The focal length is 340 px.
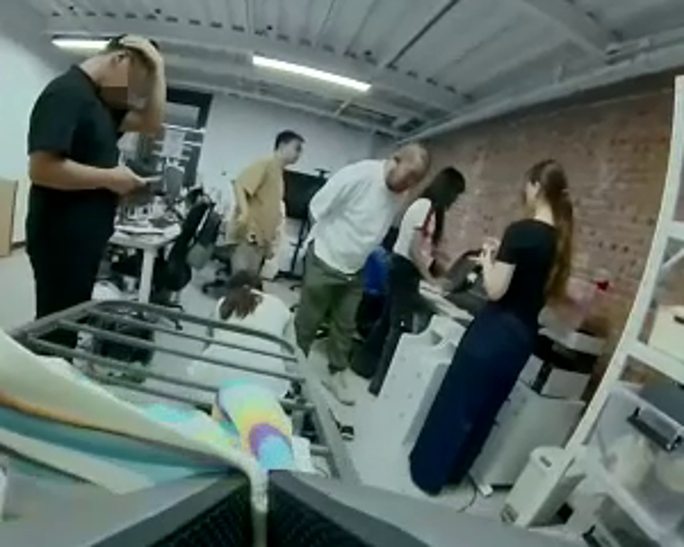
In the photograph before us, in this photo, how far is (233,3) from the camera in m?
2.55

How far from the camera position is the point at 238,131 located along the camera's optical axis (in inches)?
179.28

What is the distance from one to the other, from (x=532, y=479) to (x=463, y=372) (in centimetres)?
59.6

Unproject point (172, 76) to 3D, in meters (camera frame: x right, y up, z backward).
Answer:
(-2.168, 2.753, -3.966)

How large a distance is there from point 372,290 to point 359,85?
1.98 metres

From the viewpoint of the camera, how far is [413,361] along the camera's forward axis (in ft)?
6.47

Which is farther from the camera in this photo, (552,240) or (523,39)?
(523,39)

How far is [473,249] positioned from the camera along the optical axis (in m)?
3.14

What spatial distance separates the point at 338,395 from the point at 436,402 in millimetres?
804

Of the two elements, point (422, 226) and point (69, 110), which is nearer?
point (69, 110)

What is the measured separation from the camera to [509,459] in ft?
5.22

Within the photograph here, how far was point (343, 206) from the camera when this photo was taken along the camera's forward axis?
1.88 metres

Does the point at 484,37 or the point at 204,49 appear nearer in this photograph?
the point at 484,37

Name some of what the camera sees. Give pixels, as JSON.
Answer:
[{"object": "cloth", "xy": [53, 397]}]

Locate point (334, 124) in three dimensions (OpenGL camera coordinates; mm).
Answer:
(-61, 2116, -4751)

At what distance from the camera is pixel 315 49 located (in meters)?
3.27

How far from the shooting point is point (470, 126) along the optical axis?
3.55 meters

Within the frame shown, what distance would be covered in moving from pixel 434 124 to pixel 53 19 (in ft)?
14.97
